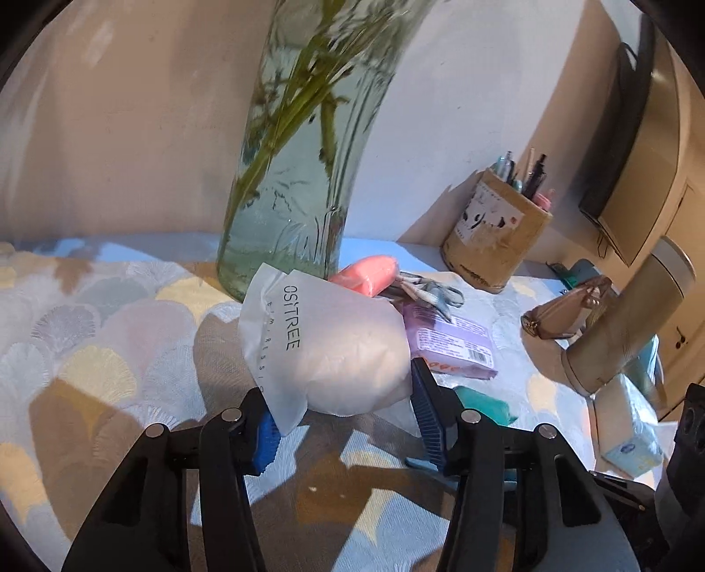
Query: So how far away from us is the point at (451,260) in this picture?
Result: Around 28.6 centimetres.
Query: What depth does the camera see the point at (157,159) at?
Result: Around 14.5 centimetres.
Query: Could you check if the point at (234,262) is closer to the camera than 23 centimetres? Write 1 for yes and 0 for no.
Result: 1
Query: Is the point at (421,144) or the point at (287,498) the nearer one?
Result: The point at (287,498).
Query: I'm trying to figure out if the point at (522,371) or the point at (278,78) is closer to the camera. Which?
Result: The point at (278,78).
